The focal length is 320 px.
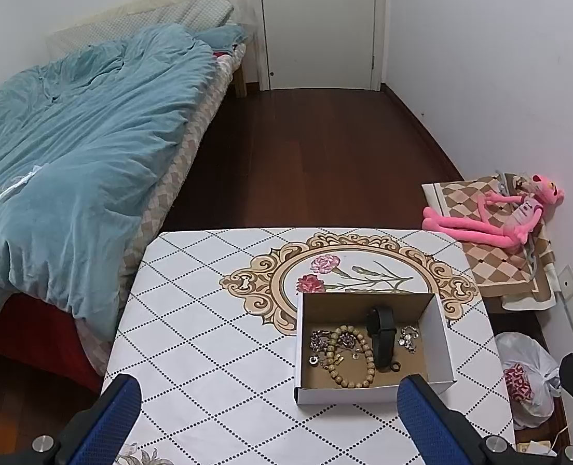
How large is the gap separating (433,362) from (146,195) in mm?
583

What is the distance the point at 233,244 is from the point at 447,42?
4.837 feet

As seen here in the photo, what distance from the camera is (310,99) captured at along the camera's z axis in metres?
2.155

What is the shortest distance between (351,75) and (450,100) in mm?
1108

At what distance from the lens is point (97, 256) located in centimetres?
41.2

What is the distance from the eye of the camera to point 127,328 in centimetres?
41.6

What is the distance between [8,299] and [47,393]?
565mm

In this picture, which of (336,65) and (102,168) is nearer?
(102,168)

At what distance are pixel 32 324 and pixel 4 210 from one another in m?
0.233

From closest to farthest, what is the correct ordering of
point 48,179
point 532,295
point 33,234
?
point 33,234
point 48,179
point 532,295

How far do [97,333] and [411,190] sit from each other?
1356mm

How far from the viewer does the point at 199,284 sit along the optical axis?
1.553ft

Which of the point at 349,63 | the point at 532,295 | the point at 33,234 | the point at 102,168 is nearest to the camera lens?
the point at 33,234

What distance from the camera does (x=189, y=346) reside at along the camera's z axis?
39.8 cm

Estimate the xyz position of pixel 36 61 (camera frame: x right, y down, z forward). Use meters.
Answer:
(-1.876, -1.468, 1.649)

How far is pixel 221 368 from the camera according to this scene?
1.234ft

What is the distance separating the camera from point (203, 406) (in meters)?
0.338

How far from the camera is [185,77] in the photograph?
921 millimetres

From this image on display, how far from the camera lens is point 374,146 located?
1.660 meters

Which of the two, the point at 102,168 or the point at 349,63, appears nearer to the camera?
the point at 102,168

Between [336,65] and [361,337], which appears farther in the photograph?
[336,65]

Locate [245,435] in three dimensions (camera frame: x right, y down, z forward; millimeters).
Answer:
(-46, 233, 313)

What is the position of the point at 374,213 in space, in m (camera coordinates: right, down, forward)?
(0.361, -0.083, 1.274)
